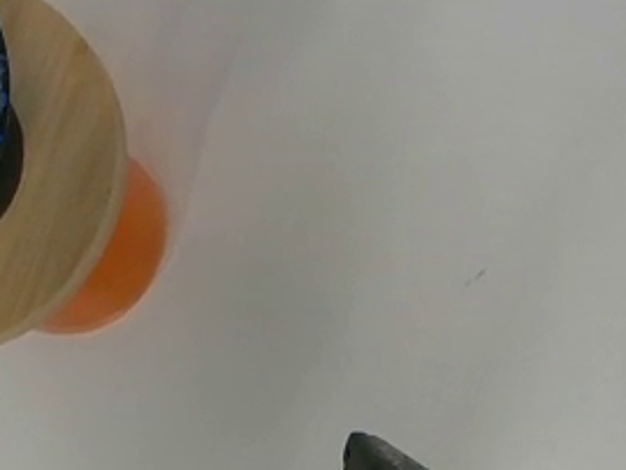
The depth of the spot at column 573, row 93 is 0.403m.
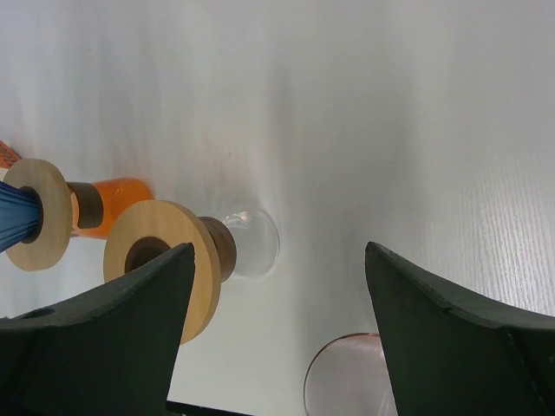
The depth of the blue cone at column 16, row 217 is 0.316m.
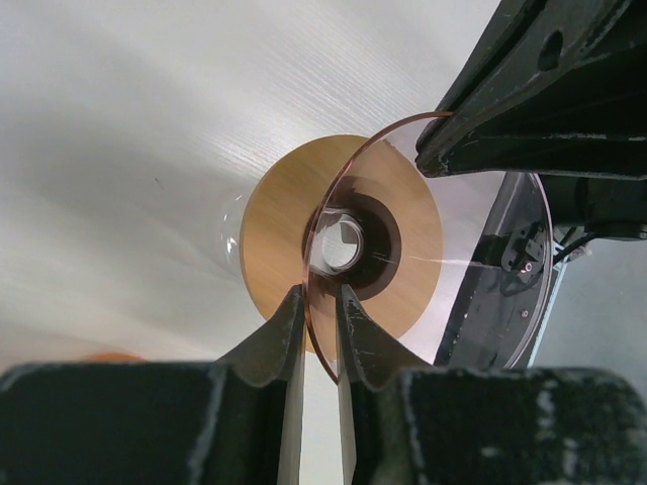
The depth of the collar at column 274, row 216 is 0.196m.
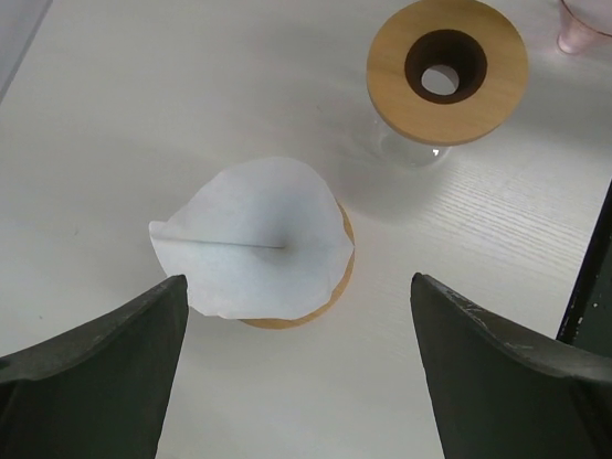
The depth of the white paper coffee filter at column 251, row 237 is 0.243m.
